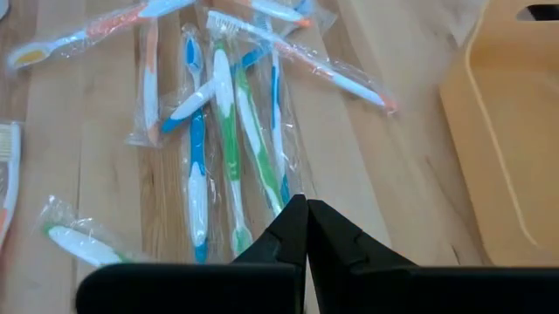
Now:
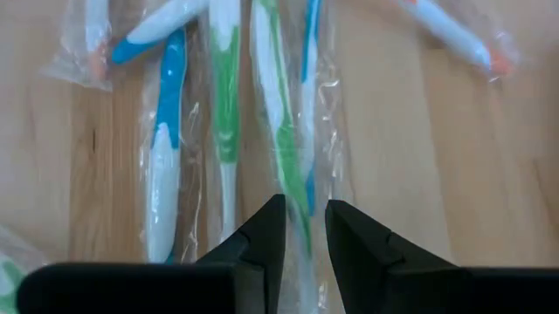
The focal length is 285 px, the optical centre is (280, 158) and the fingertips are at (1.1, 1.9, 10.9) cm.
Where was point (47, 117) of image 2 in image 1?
[125, 168]
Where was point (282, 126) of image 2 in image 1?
[260, 152]
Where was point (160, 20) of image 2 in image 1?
[188, 105]
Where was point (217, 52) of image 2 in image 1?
[223, 118]
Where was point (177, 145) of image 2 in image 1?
[204, 173]
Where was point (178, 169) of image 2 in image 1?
[206, 187]
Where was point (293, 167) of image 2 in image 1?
[271, 174]
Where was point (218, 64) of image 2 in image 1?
[224, 125]
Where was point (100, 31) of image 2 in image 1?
[154, 114]
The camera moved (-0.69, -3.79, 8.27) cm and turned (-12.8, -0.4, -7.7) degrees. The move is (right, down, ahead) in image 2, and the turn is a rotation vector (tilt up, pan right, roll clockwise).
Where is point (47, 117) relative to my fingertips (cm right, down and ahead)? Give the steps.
Same point in image 1: (125, 168)
Lens distortion: small
With the camera's turn undone = (125, 168) rotated by (12.8, 0.4, 7.7) degrees = (128, 83)
Disparity in x = 128 - 47 = 81 px
Pixels from centre = 128 - 280 = -152 px
Depth = (focal length * move right - pixels from centre * move ahead) / disparity = (285 * (-0.69) - (-152) * 8.27) / 81 = (-196.65 - (-1257.04)) / 81 = 1060.39 / 81 = 13.1 cm
Right of the camera = (x - centre x) * depth / focal length = (47 - 280) * 13.1 / 285 = -10.7 cm
Down from the camera = (y - centre y) * depth / focal length = (117 - 158) * 13.1 / 285 = -1.9 cm
From the fingertips = (right, down, depth) - fingertips = (-10.7, -1.9, 13.1) - (1.1, 1.9, 10.9) = (-11.8, -3.8, 2.2) cm
Between the fingers? no
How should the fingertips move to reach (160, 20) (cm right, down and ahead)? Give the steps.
Same point in image 1: (188, 105)
Lens distortion: small
With the camera's turn undone = (188, 105) rotated by (12.8, 0.4, 7.7) degrees = (196, 22)
Disparity in x = 196 - 160 = 36 px
Pixels from centre = 196 - 280 = -84 px
Depth = (focal length * move right - pixels from centre * move ahead) / disparity = (285 * (-0.69) - (-84) * 8.27) / 36 = (-196.65 - (-694.68)) / 36 = 498.03 / 36 = 13.8 cm
Right of the camera = (x - centre x) * depth / focal length = (160 - 280) * 13.8 / 285 = -5.8 cm
Down from the camera = (y - centre y) * depth / focal length = (20 - 158) * 13.8 / 285 = -6.7 cm
From the fingertips = (right, down, depth) - fingertips = (-5.8, -6.7, 13.8) - (1.1, 1.9, 10.9) = (-6.9, -8.6, 2.9) cm
Between the fingers? no
